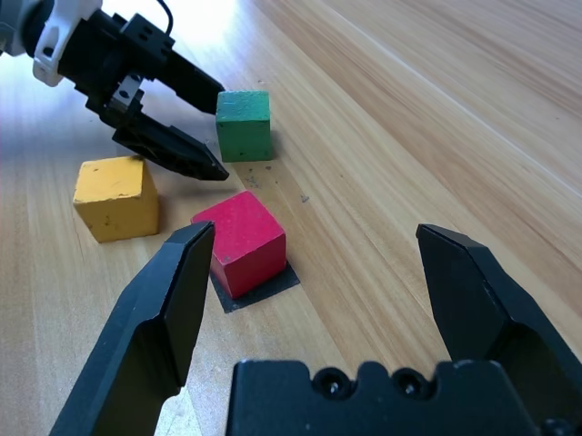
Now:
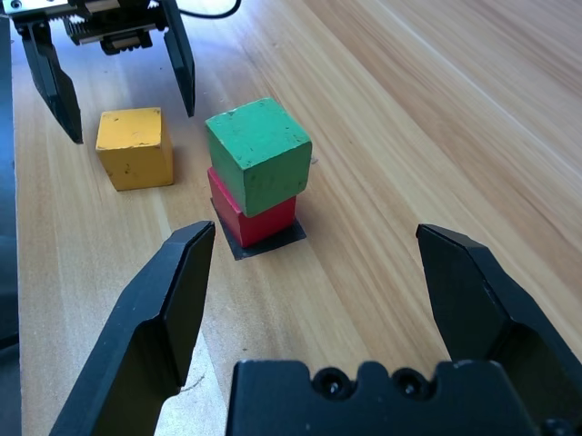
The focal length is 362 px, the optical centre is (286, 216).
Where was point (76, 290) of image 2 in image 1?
[53, 357]
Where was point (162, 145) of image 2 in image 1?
[143, 195]
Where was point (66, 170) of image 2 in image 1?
[47, 224]
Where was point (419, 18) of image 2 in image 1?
[403, 46]
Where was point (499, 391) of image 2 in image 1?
on the gripper
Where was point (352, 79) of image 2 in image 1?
[339, 111]
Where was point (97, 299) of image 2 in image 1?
[76, 366]
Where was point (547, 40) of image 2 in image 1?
[533, 60]
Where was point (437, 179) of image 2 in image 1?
[435, 210]
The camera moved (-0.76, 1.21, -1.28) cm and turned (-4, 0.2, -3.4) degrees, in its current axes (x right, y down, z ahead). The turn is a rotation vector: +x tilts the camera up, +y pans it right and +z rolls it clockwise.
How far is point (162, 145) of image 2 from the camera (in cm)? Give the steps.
In image 1: (143, 195)
Lens distortion: small
Without the rotation = (143, 195) rotated by (4, -0.2, 3.4) degrees = (143, 161)
Shift in x = 143 - 162 = -19 px
Pixels from centre = 143 - 286 = -143 px
Depth = (focal length * move right - pixels from centre * move ahead) / shift = (362 * (-0.76) - (-143) * (-1.28)) / (-19) = (-275.12 - 183.04) / (-19) = -458.16 / (-19) = 24.1 cm
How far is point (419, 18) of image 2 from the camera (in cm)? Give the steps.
In image 1: (403, 46)
Lens distortion: small
Without the rotation = (403, 46) rotated by (4, -0.2, 3.4) degrees = (417, 22)
Shift in y = 22 - 18 = 4 px, too small to triangulate
Depth ≈ 41.9 cm
